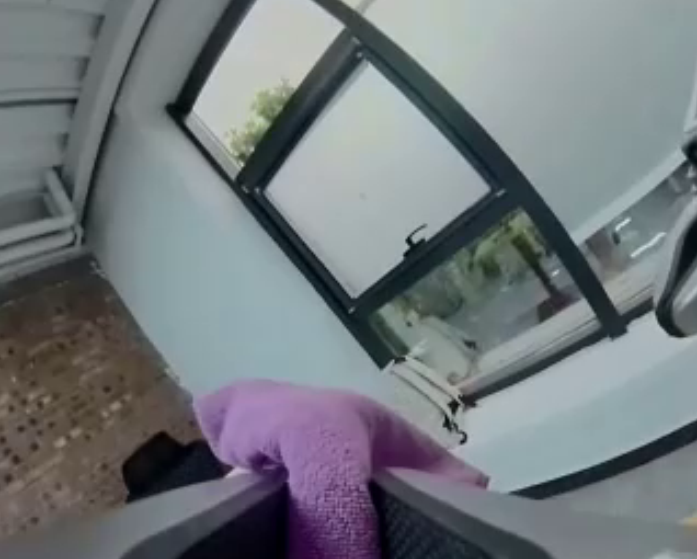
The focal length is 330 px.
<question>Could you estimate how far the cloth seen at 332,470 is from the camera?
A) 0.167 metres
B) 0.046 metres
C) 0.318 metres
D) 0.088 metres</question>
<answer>D</answer>
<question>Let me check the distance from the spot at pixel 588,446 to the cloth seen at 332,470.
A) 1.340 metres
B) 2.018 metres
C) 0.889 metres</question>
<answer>A</answer>
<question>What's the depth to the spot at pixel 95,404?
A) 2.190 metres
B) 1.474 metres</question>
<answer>B</answer>
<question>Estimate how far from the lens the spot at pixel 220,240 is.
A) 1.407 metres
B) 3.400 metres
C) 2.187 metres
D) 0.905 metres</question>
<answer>A</answer>
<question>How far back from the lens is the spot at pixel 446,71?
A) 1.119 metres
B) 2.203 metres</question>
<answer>A</answer>
